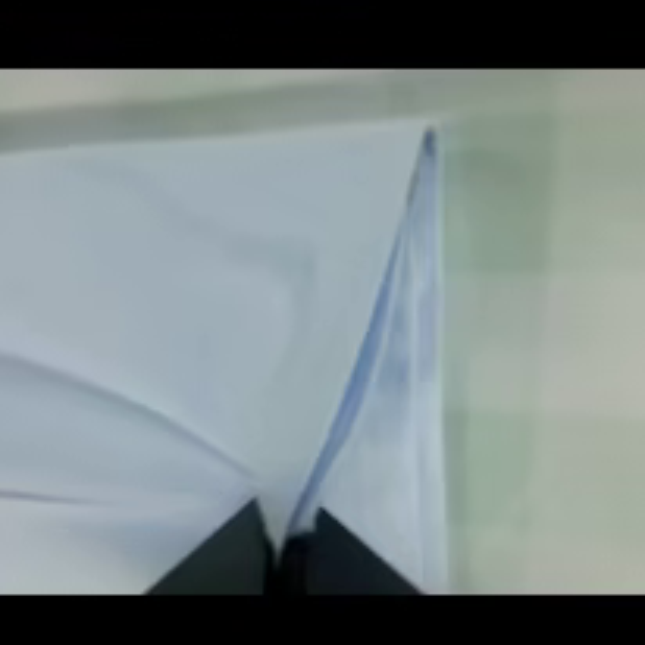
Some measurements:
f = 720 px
Work out how far point <458, 98> is from the camera's viewpoint. (Unit: centimetres) Roughly is fine.
Answer: Approx. 19 cm
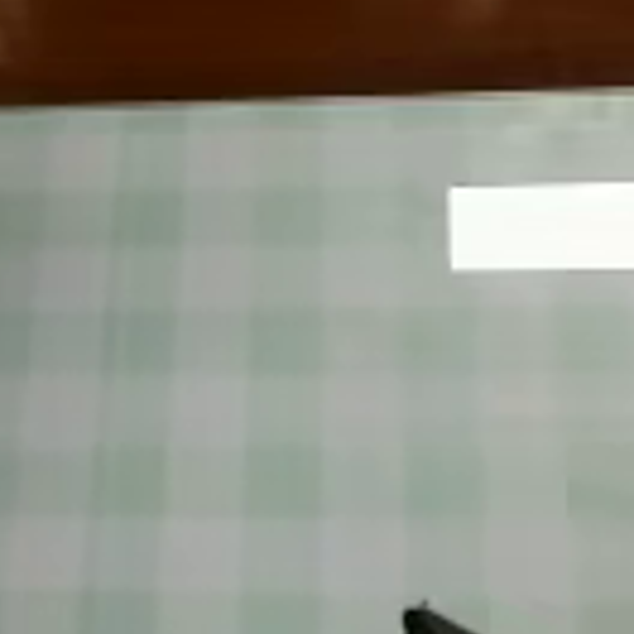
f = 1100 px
Work out how far point <473, 271> is from the camera's viewpoint. (Unit: centimetres) Roughly is fine.
Answer: Approx. 60 cm
